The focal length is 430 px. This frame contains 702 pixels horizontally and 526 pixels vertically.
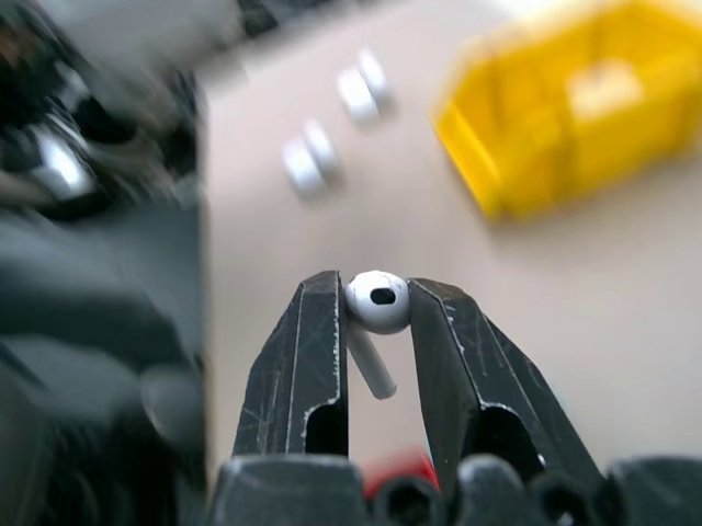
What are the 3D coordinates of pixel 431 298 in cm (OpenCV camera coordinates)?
(1.6, 0.7, 8.1)

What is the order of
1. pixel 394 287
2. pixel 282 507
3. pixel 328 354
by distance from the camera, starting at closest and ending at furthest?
pixel 282 507, pixel 328 354, pixel 394 287

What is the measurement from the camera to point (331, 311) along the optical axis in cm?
7.5

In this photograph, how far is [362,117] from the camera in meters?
0.441

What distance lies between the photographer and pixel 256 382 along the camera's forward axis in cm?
6.2

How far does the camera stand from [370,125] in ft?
1.430

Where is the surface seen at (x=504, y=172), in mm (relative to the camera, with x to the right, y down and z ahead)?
(99, -57, 272)

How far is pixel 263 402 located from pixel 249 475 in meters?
0.014

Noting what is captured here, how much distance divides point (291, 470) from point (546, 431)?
0.114 ft

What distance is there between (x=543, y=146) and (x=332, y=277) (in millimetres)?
224

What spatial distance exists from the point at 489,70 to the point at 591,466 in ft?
1.079

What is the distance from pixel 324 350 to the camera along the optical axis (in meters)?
0.066

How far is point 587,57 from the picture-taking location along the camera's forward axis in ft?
1.107

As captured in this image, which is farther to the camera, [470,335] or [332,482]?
[470,335]

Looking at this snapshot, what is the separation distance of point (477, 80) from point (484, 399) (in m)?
0.320

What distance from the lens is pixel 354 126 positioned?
0.443m

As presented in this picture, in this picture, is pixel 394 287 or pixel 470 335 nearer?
pixel 470 335

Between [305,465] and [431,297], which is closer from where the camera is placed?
[305,465]

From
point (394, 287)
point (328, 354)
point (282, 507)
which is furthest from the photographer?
point (394, 287)

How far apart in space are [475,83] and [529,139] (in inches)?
3.72

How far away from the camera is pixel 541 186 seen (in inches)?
11.31

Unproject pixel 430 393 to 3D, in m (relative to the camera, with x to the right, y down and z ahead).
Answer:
(0.015, 0.024, 0.078)

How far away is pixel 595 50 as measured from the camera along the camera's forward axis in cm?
33.5
